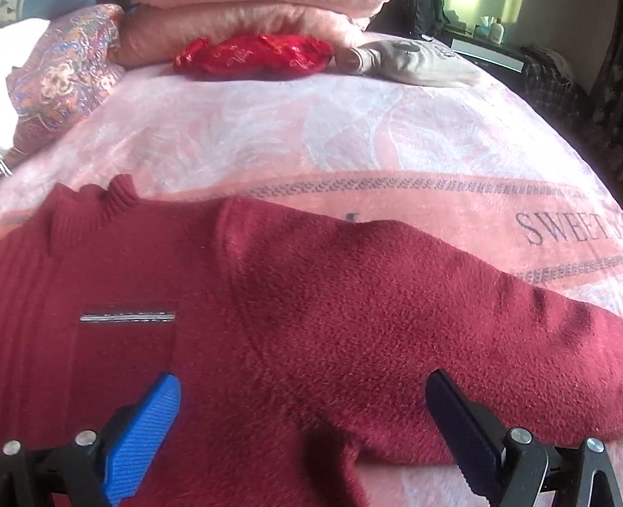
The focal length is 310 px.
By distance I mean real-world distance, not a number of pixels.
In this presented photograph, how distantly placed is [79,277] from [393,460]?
0.259 metres

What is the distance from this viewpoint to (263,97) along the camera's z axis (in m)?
0.389

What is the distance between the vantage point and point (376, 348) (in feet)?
0.546

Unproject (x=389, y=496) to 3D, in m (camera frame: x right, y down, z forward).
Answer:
(0.044, 0.130, 0.123)

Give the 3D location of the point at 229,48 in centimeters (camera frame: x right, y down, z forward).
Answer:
(-14.1, -37.3, 44.6)

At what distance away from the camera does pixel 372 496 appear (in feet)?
0.406

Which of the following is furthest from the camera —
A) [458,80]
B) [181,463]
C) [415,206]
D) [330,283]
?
[458,80]

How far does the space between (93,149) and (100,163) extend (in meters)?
0.058

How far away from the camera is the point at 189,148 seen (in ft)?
1.034

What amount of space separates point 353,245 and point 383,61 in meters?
0.404

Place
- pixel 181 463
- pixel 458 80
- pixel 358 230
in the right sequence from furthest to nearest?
1. pixel 458 80
2. pixel 358 230
3. pixel 181 463

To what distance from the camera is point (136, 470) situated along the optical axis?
6.2cm

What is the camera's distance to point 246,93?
0.402 meters

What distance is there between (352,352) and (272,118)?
0.294 meters

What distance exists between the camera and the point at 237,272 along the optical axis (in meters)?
0.195

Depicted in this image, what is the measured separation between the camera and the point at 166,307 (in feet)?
0.596

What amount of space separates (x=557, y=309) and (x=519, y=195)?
0.484ft

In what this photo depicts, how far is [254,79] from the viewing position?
43.6 cm

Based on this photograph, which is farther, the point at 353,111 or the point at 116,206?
the point at 353,111

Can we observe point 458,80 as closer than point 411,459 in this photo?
No

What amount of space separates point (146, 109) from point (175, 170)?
21.2cm

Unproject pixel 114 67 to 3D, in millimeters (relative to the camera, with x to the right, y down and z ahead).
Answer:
(-448, -451, 503)

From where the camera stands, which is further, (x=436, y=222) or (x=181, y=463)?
(x=436, y=222)
